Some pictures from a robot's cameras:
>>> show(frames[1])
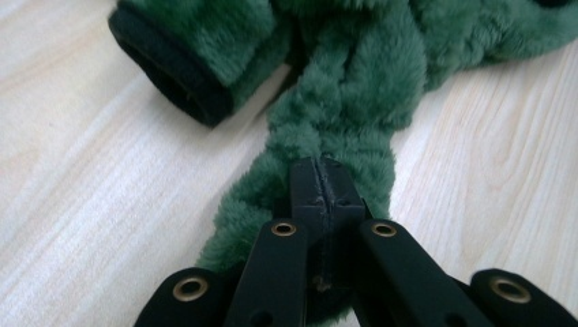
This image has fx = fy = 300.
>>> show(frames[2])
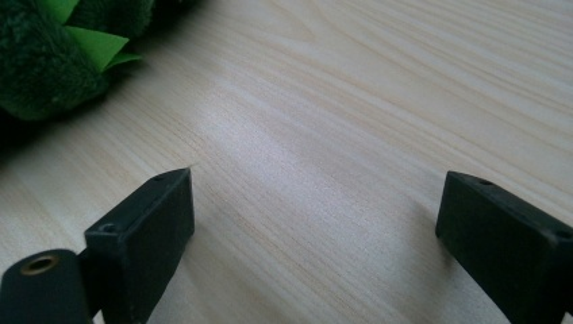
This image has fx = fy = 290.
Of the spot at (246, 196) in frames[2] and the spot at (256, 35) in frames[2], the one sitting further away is the spot at (256, 35) in frames[2].
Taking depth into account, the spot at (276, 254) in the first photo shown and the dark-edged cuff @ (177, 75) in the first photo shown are 6.5 cm apart.
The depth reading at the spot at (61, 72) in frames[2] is 10.8 cm.
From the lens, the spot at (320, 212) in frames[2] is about 10.5 cm away.
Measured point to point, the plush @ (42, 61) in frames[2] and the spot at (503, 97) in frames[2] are 18.4 cm apart.
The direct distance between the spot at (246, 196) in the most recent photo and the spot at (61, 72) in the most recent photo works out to 8.3 cm.
